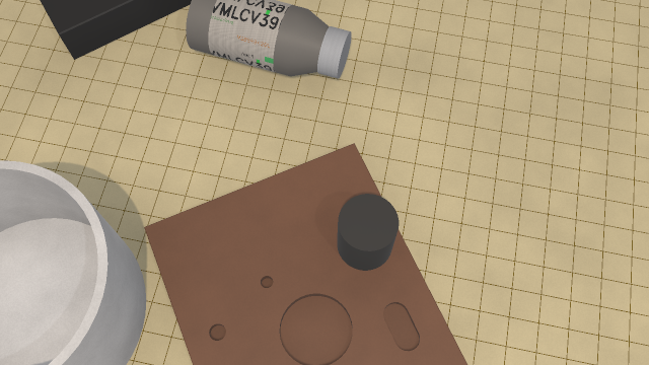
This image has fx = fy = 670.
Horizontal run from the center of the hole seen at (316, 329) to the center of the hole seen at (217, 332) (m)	0.05
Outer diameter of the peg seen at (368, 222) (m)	0.03
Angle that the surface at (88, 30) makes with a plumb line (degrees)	0
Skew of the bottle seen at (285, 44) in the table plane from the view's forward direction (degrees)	72
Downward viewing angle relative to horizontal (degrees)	67
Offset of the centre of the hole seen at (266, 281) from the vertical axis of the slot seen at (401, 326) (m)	0.08
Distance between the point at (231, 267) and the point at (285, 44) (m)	0.14
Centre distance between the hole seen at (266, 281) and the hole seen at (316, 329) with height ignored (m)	0.04
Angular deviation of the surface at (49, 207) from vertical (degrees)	0
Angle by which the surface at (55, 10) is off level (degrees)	0
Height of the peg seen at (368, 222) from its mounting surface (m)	0.04
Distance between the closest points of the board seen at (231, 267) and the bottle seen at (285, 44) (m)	0.04
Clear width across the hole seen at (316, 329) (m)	0.04
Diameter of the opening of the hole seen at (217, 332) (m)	0.01
